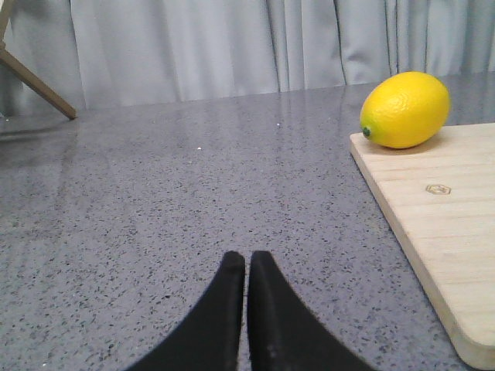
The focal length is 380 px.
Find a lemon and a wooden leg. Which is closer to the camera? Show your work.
Lemon: at (405, 109), depth ≈ 33.4 cm
Wooden leg: at (35, 83), depth ≈ 58.7 cm
Depths: 33.4 < 58.7
Closer: lemon
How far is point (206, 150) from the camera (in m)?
0.478
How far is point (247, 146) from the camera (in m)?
0.478
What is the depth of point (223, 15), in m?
0.677
